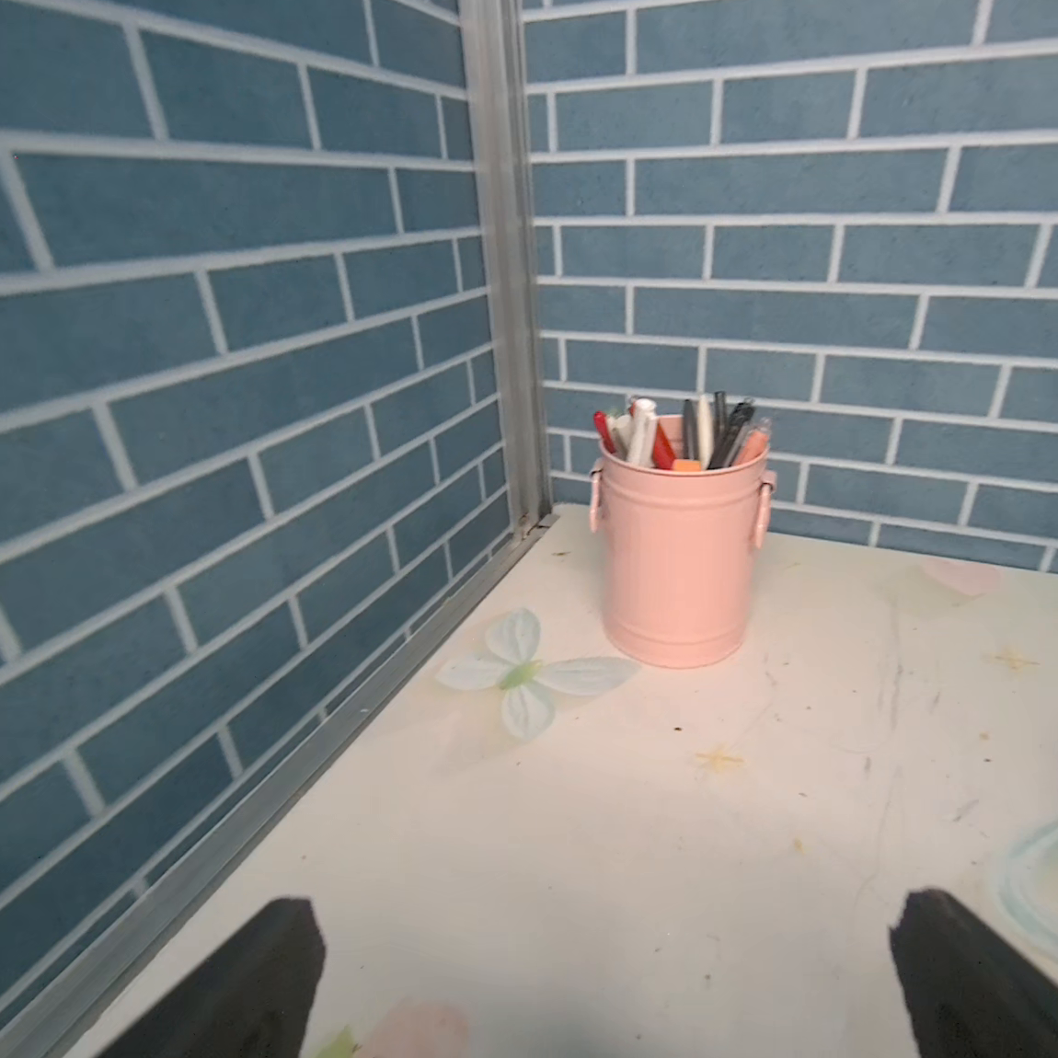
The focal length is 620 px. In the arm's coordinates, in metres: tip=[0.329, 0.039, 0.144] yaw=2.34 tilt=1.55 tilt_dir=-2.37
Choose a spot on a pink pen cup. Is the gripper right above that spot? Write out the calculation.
Pink pen cup: pixel (676, 561)
Where the gripper would land: below the picture
Gap right in the picture ≈ 0.039 m
Gap up in the picture ≈ 0.240 m
Picture right, in the arm's axes = (cos(yaw), sin(yaw)) = (cos(2.34), sin(2.34)) = (-0.696, 0.718)
Picture up, in the arm's axes = (-sin(yaw), cos(yaw)) = (-0.718, -0.696)
Move = gap right × picture right + gap up × picture up = 0.039 × (-0.696, 0.718) + 0.240 × (-0.718, -0.696) = (-0.199, -0.139) m
Goal = tip + move = (0.329, 0.039) + (-0.199, -0.139) = (0.130, -0.100) m
Length of the move = √((-0.199)² + (-0.139)²) = 0.243 m
Lined up (within 0.02 m)? 0.243 ≥ 0.02, so no
